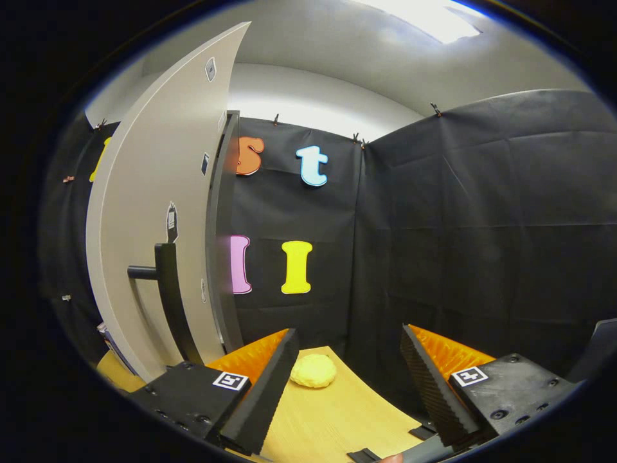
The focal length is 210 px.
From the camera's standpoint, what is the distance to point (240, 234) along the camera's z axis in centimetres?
66.9

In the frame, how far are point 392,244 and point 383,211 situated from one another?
133mm

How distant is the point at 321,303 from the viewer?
733 millimetres

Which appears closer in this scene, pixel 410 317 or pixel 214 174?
pixel 214 174

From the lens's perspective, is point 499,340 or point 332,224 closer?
point 499,340

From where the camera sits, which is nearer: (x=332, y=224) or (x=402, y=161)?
(x=402, y=161)

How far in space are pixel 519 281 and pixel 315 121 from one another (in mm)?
1037

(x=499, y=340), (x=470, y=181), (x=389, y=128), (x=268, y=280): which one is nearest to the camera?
(x=499, y=340)

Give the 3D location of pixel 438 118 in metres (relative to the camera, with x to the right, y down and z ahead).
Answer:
(0.357, -0.386, 0.435)

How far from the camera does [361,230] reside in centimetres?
74.8

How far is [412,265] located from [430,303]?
13.3 cm

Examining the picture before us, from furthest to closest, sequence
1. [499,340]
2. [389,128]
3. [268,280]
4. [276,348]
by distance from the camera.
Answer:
[389,128], [268,280], [499,340], [276,348]

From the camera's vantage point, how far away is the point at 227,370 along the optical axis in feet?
0.260

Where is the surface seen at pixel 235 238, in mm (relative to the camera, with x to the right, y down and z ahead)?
(-244, 24, 660)

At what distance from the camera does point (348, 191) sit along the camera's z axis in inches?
32.21

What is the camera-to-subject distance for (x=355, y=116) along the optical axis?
977 mm

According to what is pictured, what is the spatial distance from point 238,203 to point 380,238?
495 millimetres

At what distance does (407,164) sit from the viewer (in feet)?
1.861

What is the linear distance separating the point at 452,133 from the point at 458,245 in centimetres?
34.6

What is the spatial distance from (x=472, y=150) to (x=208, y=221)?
1.872 ft

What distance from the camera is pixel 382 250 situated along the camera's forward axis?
0.633 metres

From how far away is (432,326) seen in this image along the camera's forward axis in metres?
0.413

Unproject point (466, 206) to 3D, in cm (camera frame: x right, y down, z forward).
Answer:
(36.0, -6.9, 37.5)
